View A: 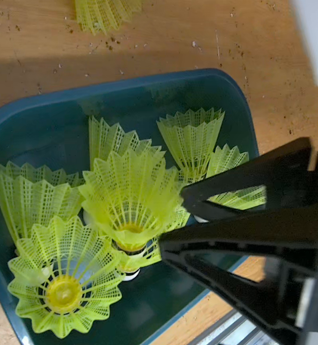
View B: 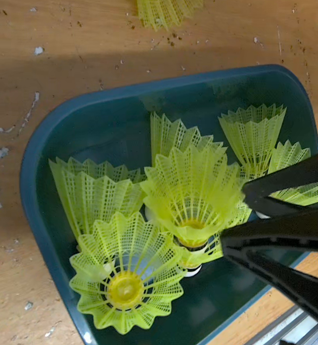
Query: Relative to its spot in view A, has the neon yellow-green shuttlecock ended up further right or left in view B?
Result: Right
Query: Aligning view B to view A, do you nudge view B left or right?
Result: Left
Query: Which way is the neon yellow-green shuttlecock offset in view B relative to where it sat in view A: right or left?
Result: Right
